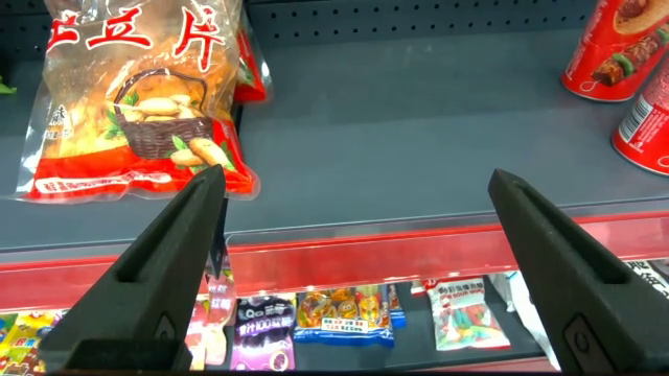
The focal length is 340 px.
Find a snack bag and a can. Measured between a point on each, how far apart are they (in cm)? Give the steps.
Snack bag: pixel (342, 313), depth ≈ 53.9 cm
Can: pixel (621, 48), depth ≈ 30.2 cm
Offset across the image ≈ 40.7 cm
Depth offset = 53.9 - 30.2 = 23.7 cm
Straight-line distance = √(offset across the image² + depth offset²) = √(40.7² + 23.7²) = 47.1 cm
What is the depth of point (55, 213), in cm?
24.3
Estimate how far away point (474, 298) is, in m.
0.56
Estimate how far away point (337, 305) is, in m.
0.55
